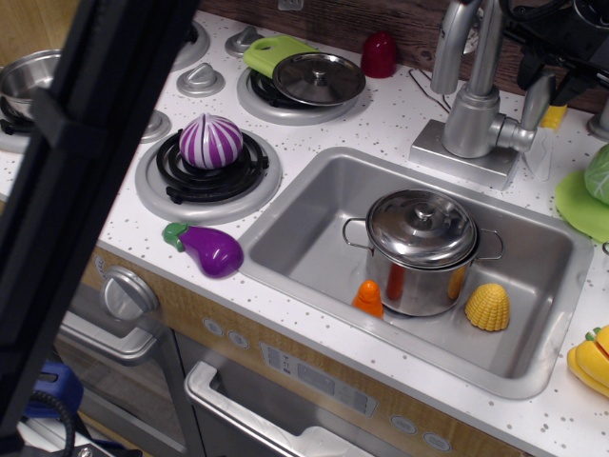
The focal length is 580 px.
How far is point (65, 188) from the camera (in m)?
0.15
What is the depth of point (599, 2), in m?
0.38
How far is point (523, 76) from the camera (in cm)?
47.2
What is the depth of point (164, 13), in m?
0.14
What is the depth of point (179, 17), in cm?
14.8
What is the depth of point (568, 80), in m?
0.46
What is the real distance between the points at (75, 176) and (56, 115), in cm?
1.7
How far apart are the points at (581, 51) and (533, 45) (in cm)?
3.7
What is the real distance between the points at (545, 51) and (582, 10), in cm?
6.4
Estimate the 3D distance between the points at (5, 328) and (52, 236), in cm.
3.2
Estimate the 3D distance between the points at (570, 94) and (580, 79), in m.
0.02
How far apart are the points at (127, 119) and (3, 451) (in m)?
0.12
